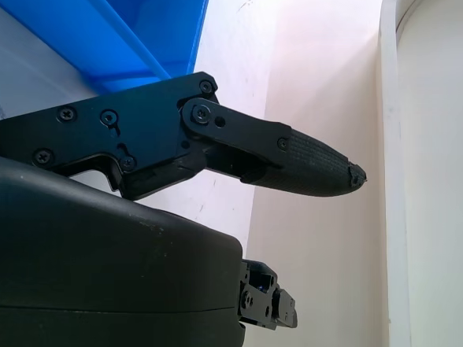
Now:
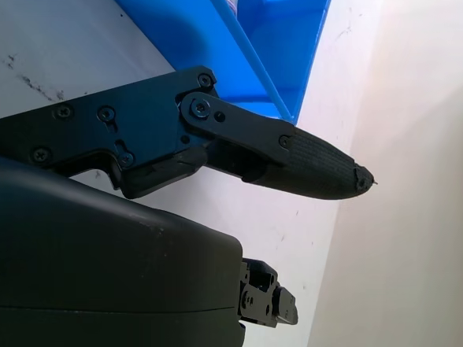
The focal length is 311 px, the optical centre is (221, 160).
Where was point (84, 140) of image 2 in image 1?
on the gripper
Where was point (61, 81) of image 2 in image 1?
out of view
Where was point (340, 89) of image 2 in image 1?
[247, 60]
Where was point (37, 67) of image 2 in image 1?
out of view
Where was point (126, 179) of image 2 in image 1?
on the gripper
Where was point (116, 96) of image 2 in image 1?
on the gripper
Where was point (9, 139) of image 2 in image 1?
on the gripper
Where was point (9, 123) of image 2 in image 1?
on the gripper
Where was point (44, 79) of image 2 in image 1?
out of view
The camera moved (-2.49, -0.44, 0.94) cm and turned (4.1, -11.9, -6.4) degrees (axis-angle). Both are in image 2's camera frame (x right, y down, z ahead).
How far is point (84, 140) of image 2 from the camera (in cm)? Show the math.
In image 1: it moves with the camera, so can't triangulate
Estimated depth ≈ 7.1 cm
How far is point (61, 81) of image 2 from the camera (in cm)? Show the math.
In image 1: out of view, so can't triangulate
Estimated depth ≈ 11.8 cm
